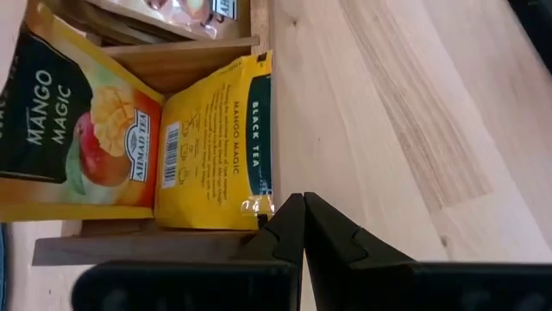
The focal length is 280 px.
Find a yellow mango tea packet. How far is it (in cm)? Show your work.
Pixel: (216, 142)
Edges: (213, 229), (214, 71)
Size in pixels = √((214 - 213)² + (229 - 71)²) = 158 px
True size ≈ 6.5 cm
Depth = focal length · true size / size in pixels = 280 · 6.5 / 158 = 11.5 cm
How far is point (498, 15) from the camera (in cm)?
16.5
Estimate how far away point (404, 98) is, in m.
0.158
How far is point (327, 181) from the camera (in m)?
0.150
